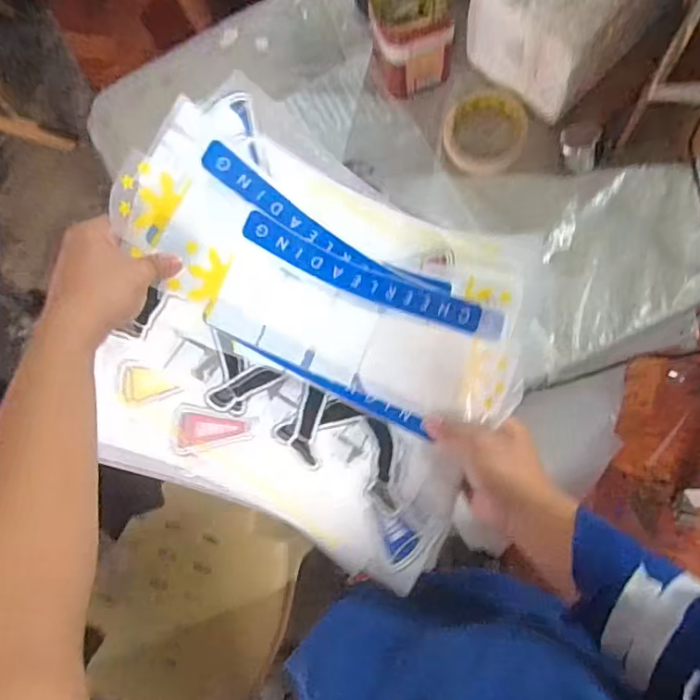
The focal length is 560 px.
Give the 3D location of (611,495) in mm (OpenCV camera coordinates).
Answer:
(632, 357, 1316)

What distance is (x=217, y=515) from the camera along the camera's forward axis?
96.4 centimetres

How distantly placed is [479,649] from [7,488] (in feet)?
1.11

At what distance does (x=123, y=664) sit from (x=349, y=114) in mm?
941

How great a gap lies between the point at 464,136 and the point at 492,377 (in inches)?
13.84

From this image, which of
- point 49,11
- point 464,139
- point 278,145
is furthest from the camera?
point 49,11

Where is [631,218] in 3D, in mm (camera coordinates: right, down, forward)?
(316, -144, 648)

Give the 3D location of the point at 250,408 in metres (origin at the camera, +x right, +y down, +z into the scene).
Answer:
(-0.102, 0.062, 0.564)

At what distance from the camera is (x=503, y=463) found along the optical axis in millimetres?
456

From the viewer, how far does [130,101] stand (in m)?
0.78

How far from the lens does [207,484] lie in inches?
21.96

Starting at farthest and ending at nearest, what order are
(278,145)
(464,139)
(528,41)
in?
(464,139), (528,41), (278,145)

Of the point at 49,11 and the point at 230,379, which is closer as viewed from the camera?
the point at 230,379

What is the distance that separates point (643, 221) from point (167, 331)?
0.53 meters

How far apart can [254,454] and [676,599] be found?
0.38 metres

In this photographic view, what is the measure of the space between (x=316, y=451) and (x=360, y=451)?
0.05m

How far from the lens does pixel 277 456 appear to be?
0.56 meters

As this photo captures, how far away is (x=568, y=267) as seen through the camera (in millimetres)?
644

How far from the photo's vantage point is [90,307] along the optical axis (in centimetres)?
41.4

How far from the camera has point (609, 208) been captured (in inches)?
25.73

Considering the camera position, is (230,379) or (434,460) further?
(230,379)

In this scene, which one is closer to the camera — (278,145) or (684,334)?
(278,145)

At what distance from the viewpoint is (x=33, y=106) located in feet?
5.89
